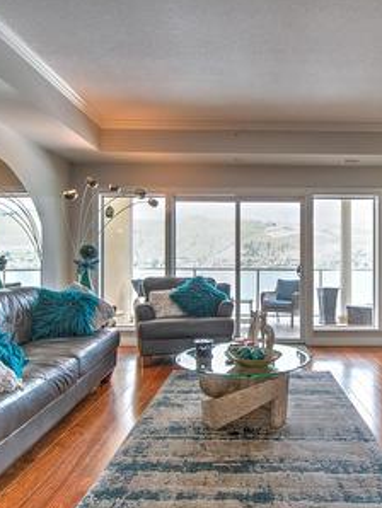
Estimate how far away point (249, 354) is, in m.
3.119
